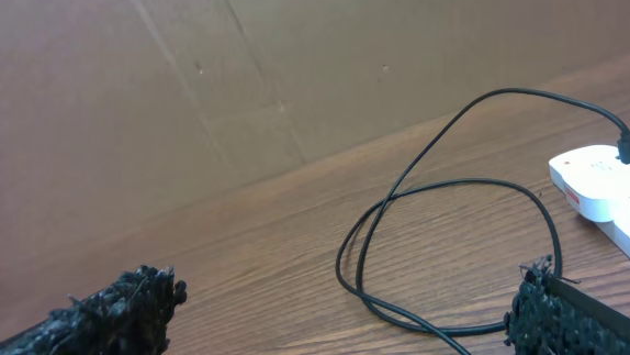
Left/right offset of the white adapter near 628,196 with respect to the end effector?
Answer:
It comes to 203mm to the right.
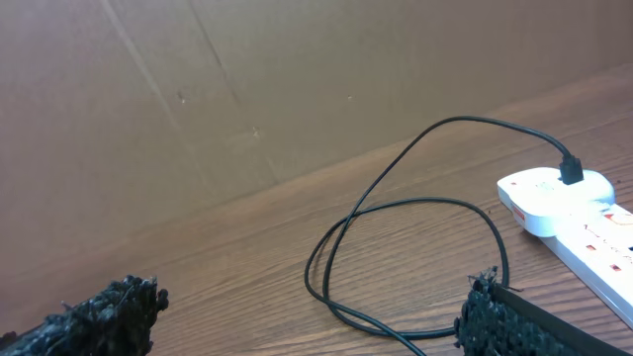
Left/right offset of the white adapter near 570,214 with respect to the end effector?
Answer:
It comes to 205mm to the right.
